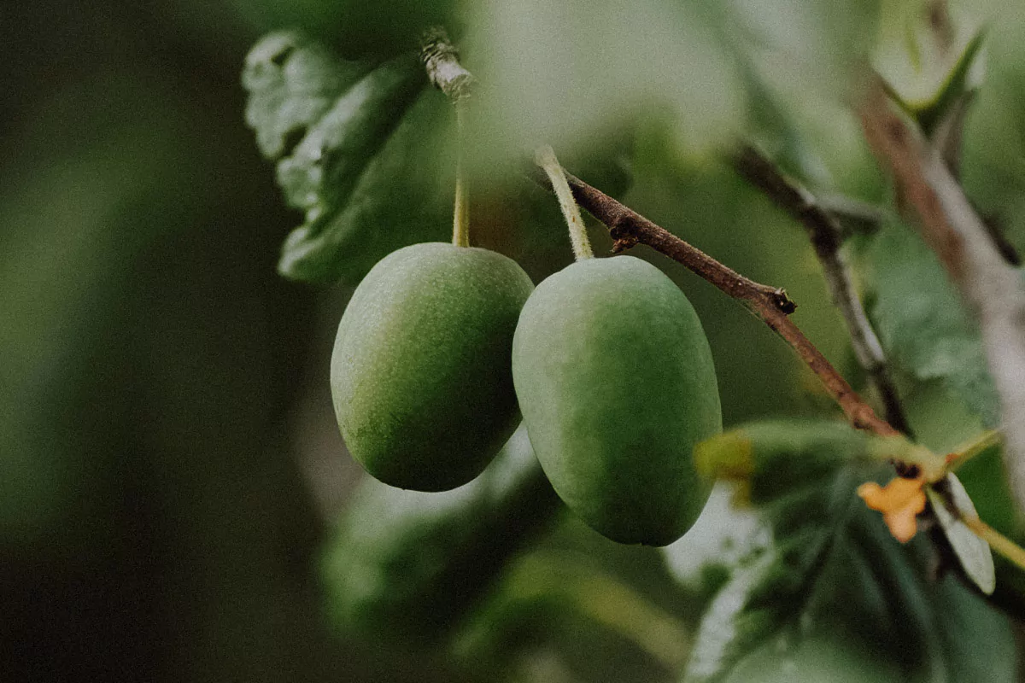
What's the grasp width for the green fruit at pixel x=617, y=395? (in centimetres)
1.9 cm
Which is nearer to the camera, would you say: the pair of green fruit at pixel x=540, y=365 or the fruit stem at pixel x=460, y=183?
The pair of green fruit
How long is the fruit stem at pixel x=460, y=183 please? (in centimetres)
1.7 cm
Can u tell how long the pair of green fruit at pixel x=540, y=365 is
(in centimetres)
3.8 cm
